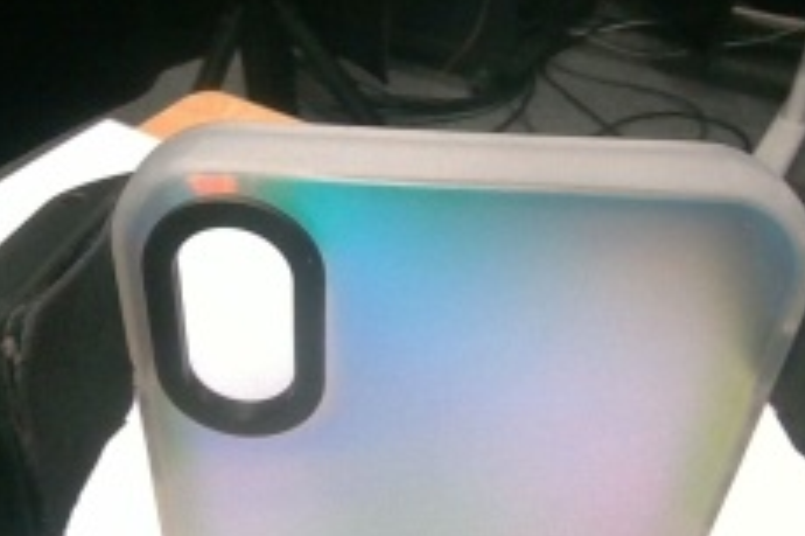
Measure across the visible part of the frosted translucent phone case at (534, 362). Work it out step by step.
Real size ≈ 6.5 cm
Opposite edges: (134, 362), (778, 362)
Size in pixels = 778 − 134 = 644 px
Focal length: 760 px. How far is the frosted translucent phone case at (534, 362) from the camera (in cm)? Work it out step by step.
Distance from the camera = focal length × real size / size in pixels = 760 × 6.5 / 644 = 7.7 cm
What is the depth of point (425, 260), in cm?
7.1
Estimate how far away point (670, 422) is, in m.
0.079
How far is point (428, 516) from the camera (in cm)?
8.6
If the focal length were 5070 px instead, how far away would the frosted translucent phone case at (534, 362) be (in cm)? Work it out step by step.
Distance from the camera = focal length × real size / size in pixels = 5070 × 6.5 / 644 = 51.2 cm
